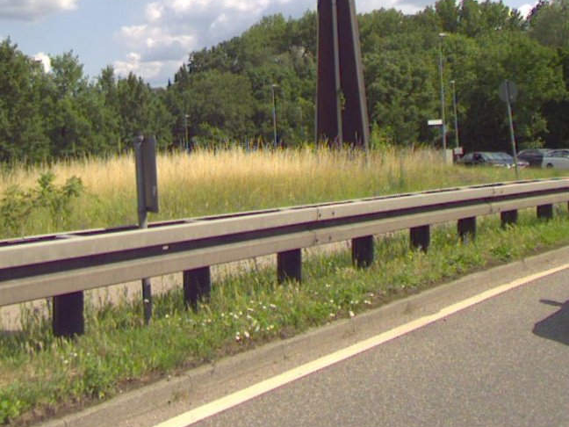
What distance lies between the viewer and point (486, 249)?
1000 cm

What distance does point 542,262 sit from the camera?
10365mm

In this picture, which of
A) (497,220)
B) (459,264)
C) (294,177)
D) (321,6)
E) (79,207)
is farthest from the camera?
(321,6)

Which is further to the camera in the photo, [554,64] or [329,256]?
[554,64]

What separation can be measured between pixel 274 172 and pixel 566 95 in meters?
62.3

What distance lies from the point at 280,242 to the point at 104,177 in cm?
1193

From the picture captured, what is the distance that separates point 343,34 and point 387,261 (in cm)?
2297

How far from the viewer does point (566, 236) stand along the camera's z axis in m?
11.5

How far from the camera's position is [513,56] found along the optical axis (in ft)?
259

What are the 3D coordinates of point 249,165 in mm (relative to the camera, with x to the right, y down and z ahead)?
(-757, -972, 18376)

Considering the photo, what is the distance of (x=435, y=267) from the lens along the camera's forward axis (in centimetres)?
883

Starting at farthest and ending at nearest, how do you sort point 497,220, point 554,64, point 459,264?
point 554,64
point 497,220
point 459,264

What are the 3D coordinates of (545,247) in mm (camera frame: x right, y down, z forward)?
(2943, 341, 10877)

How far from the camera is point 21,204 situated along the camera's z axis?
13.3 metres

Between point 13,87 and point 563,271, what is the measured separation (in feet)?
213

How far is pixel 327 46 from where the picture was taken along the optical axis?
3081 cm

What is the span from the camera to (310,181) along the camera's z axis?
2009cm

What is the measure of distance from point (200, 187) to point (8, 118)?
55327 mm

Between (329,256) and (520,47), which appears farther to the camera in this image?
(520,47)

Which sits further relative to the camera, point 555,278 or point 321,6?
point 321,6

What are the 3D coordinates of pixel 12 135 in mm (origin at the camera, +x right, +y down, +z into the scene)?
(-22657, -6157, 70285)

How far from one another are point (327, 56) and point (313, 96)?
3236 mm

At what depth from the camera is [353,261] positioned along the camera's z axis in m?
8.50
